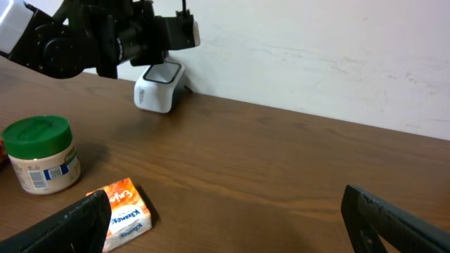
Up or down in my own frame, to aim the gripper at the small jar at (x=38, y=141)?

down

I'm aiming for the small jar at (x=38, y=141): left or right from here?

left

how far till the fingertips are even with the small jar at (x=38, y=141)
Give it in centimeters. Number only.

14.6

